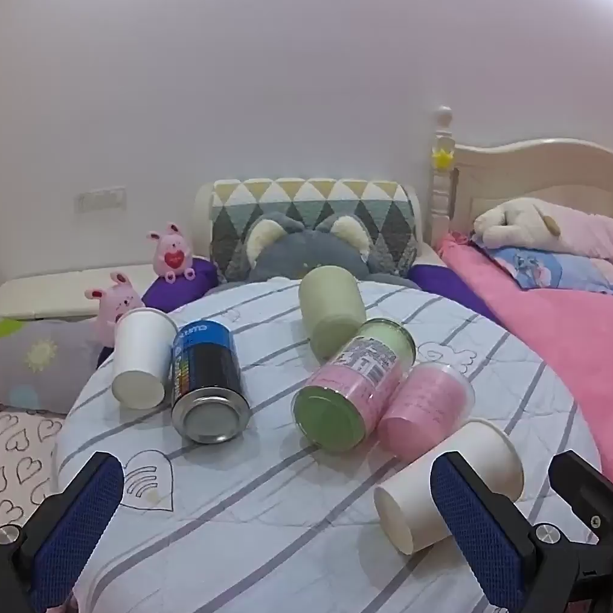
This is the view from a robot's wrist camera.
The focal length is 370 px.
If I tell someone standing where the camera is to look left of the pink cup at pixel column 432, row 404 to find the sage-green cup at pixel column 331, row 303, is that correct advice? Yes.
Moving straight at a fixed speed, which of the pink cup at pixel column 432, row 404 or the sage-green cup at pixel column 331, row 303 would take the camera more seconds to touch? The sage-green cup.
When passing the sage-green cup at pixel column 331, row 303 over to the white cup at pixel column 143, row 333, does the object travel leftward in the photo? Yes.
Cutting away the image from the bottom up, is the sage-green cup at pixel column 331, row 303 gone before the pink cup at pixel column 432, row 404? No.
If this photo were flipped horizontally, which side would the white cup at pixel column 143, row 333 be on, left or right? Right.
